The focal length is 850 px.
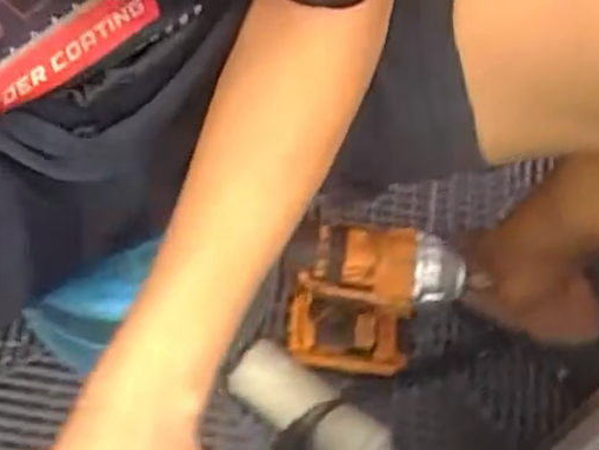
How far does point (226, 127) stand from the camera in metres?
0.430

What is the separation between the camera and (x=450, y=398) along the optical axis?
82.3 cm

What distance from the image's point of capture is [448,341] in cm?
83.8

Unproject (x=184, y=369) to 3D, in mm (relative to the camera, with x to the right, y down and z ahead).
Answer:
(-53, 66, 388)

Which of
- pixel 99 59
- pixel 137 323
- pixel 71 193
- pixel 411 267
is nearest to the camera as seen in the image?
pixel 137 323

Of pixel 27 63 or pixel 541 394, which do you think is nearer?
pixel 27 63

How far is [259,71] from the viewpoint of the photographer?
42.8 centimetres

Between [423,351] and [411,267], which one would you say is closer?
[411,267]

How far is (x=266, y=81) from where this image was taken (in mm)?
422

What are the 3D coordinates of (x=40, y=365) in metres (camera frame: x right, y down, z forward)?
(-0.248, 0.135, 0.809)

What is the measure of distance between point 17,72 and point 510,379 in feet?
1.937

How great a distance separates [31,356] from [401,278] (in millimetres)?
387

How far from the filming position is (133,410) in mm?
384

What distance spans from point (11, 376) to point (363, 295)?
1.217ft

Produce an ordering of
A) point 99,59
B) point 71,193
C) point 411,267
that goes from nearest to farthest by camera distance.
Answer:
point 99,59 → point 71,193 → point 411,267

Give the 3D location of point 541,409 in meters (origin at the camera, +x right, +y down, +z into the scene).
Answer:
(0.238, 0.181, 0.838)

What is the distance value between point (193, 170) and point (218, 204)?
3.8 cm

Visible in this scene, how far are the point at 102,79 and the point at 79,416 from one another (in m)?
0.180

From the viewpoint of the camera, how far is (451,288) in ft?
2.121

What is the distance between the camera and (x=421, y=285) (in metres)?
0.641

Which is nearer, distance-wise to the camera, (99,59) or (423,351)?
(99,59)

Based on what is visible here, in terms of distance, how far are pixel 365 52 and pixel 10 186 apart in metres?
0.222

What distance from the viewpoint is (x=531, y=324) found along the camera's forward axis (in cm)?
80.0
